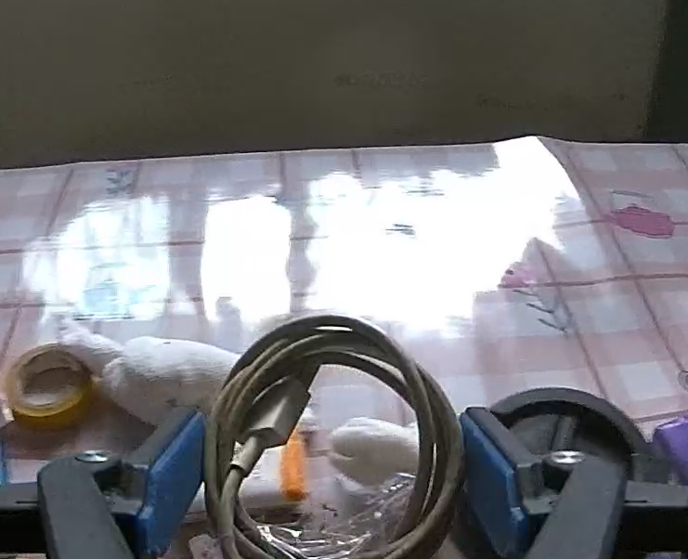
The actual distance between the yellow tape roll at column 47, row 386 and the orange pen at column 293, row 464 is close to 17.7 cm.
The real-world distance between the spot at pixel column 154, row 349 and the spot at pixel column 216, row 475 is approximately 25.5 cm.
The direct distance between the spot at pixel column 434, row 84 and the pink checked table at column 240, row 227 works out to 78.7 cm.
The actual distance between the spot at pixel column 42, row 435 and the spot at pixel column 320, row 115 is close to 94.1 cm.
